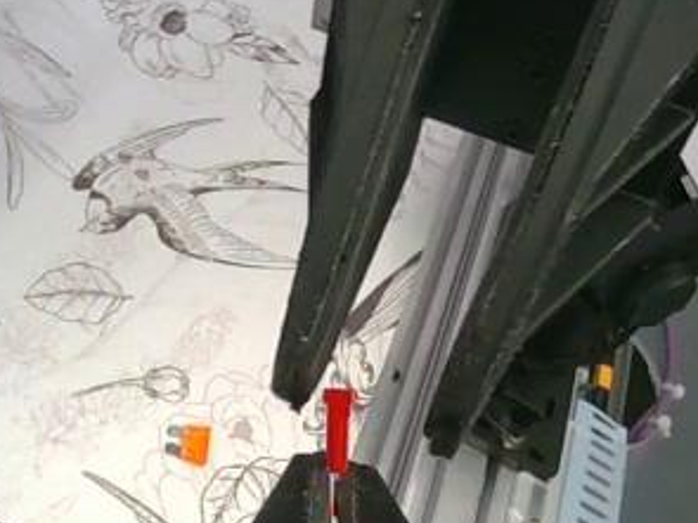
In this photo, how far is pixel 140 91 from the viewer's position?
1.732 ft

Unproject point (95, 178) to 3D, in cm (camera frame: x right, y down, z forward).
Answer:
(-12.9, -4.1, 47.8)

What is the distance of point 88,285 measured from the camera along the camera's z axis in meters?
0.441

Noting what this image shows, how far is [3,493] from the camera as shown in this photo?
365 mm

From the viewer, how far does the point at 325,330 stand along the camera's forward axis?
140 mm

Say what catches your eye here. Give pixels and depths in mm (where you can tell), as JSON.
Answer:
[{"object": "small red fuse", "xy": [334, 431]}, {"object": "orange fuse", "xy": [185, 441], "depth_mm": 417}]

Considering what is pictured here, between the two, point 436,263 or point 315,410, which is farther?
point 436,263

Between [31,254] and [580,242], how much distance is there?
1.062ft

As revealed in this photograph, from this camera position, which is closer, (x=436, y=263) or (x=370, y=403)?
(x=370, y=403)

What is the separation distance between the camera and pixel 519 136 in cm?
19.7

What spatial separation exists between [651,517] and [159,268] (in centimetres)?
31.2

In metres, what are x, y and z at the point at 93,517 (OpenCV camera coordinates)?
(-0.107, 0.107, 0.377)

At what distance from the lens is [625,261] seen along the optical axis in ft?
1.506

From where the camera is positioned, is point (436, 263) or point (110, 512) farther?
point (436, 263)

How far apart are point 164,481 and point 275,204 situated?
18.4 cm

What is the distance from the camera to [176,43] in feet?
1.846

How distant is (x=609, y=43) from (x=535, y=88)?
5.4 centimetres

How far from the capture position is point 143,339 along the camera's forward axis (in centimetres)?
43.8
